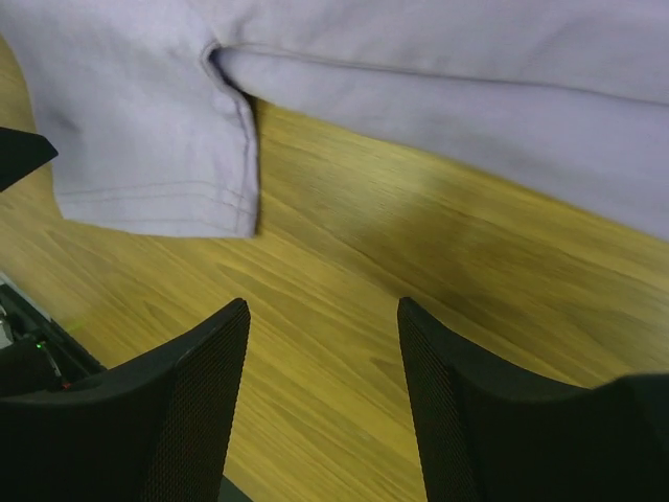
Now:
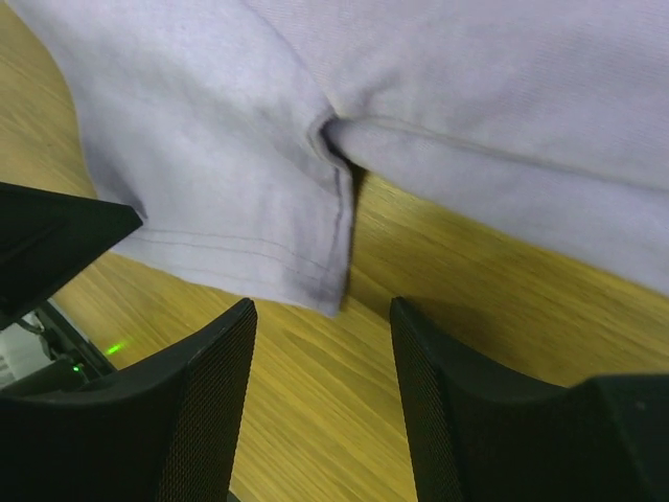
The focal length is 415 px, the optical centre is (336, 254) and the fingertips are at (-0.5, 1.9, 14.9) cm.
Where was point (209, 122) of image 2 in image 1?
[138, 78]
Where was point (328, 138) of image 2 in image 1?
[222, 70]
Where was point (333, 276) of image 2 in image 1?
[247, 201]
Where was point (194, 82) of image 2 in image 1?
[119, 36]
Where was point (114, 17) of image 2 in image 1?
out of view
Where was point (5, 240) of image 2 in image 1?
out of view
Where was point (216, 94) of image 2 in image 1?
[136, 44]
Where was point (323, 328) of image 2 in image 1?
[247, 254]
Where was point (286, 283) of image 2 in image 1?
[212, 217]
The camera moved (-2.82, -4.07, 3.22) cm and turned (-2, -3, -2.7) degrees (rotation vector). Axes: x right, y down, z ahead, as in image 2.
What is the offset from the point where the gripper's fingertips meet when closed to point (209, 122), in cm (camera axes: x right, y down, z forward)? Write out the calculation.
Same point in image 1: (138, 78)
Lens distortion: small
Without the rotation = (138, 78) rotated by (2, 3, 2.7) degrees = (170, 56)
Disparity in y = 56 - 122 = -66 px
Pixels from centre = 56 - 254 = -198 px
Depth = (focal length · move down - pixels from centre · move ahead) / disparity = (415 · (-4.07) - (-198) · 3.22) / (-66) = (-1689.05 - (-637.56)) / (-66) = -1051.49 / (-66) = 15.9 cm
Right of the camera = (x - centre x) · depth / focal length = (209 - 336) · 15.9 / 415 = -4.9 cm
Down from the camera = (y - centre y) · depth / focal length = (122 - 254) · 15.9 / 415 = -5.1 cm
Offset = (right, down, depth) - fingertips = (-4.9, -5.1, 15.9) - (-0.5, 1.9, 14.9) = (-4.4, -7.0, 1.0) cm
Would closing now pinch that exact spot? no
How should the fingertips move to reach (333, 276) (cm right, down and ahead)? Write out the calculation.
Same point in image 1: (247, 201)
Lens distortion: small
Without the rotation = (247, 201) rotated by (2, 3, 2.7) degrees = (272, 183)
Disparity in y = 183 - 276 = -93 px
Pixels from centre = 183 - 254 = -71 px
Depth = (focal length · move down - pixels from centre · move ahead) / disparity = (415 · (-4.07) - (-71) · 3.22) / (-93) = (-1689.05 - (-228.62)) / (-93) = -1460.43 / (-93) = 15.7 cm
Right of the camera = (x - centre x) · depth / focal length = (333 - 336) · 15.7 / 415 = -0.1 cm
Down from the camera = (y - centre y) · depth / focal length = (276 - 254) · 15.7 / 415 = 0.8 cm
Offset = (right, down, depth) - fingertips = (-0.1, 0.8, 15.7) - (-0.5, 1.9, 14.9) = (0.4, -1.1, 0.8) cm
Would closing now pinch that exact spot? maybe
